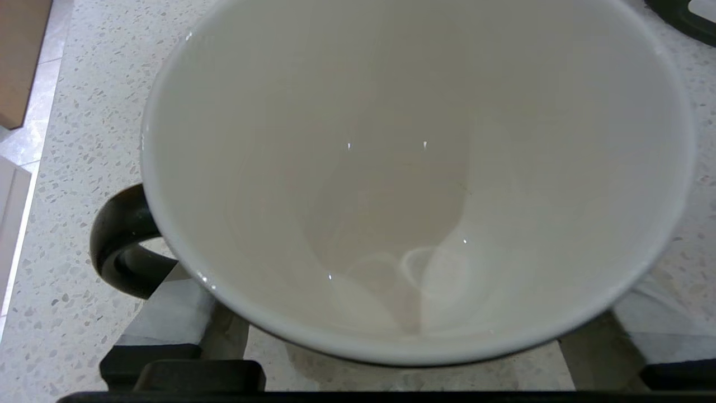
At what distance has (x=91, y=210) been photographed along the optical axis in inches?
7.05

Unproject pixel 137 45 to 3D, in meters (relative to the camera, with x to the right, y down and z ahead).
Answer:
(-0.148, -0.108, 0.239)

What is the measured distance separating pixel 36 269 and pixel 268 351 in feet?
0.40

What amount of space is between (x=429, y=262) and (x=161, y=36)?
9.11 inches

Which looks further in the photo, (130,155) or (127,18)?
(127,18)

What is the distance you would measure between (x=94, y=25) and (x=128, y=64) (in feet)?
0.20

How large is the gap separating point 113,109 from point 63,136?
3.1 centimetres

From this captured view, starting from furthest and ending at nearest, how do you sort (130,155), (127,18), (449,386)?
1. (127,18)
2. (130,155)
3. (449,386)

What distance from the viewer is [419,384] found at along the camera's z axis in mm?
130

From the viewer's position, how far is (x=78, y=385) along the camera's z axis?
0.463ft

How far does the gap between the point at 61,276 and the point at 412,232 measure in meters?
0.16

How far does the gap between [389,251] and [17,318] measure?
16.5 centimetres

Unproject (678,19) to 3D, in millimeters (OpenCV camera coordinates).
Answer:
(167, -99, 190)

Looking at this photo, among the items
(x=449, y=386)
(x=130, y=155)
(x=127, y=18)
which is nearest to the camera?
(x=449, y=386)

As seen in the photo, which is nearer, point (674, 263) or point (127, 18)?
point (674, 263)

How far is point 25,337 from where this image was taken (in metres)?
0.15

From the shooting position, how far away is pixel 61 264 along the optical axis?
16.7cm

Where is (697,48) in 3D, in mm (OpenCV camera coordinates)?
(171, -80, 183)

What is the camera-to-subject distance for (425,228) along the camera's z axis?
146mm

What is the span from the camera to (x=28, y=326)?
15.5 centimetres

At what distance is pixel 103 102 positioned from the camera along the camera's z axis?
21.6cm

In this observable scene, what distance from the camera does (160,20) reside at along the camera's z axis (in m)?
0.25
